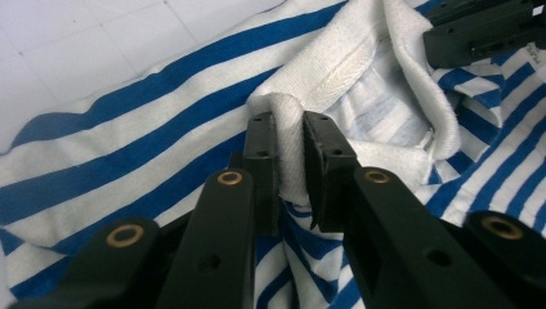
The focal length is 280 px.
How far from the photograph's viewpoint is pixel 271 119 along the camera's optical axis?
0.10 meters

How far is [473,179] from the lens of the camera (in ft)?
0.52

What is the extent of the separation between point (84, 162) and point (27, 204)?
2.3cm

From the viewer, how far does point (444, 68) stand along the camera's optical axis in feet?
0.46

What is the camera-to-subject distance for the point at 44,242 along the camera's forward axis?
0.09 meters

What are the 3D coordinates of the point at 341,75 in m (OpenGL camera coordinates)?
(0.028, 0.032, -0.113)

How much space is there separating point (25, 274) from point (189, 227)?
0.240 feet

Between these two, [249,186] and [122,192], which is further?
[122,192]

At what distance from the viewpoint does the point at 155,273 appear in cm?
6.0

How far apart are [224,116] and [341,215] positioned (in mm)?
56

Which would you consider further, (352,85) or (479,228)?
(352,85)

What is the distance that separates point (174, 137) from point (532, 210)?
0.21m

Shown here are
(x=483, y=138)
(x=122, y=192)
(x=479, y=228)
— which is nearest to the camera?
(x=479, y=228)

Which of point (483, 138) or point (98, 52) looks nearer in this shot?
point (98, 52)

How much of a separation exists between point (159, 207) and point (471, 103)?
15.8 cm

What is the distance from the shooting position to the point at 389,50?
13.1 centimetres

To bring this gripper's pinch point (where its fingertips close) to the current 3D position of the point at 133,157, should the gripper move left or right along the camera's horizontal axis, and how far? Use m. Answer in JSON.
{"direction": "left", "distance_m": 0.058}

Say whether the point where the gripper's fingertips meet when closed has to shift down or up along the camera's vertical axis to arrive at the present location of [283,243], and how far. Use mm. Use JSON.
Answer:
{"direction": "down", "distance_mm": 38}

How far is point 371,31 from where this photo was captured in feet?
0.41

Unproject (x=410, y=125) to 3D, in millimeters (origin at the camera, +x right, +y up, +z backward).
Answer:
(60, 13, -123)

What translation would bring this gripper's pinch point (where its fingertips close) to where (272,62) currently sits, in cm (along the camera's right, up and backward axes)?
(-0.5, 3.4, -0.9)

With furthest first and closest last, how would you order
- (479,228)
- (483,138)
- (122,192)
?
1. (483,138)
2. (122,192)
3. (479,228)

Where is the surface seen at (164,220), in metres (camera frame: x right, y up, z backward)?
(-0.038, -0.023, -0.097)

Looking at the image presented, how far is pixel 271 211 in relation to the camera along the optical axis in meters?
0.08

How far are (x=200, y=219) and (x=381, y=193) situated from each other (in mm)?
44

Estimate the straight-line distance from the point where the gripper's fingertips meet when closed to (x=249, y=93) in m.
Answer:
0.02

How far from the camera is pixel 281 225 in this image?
105mm
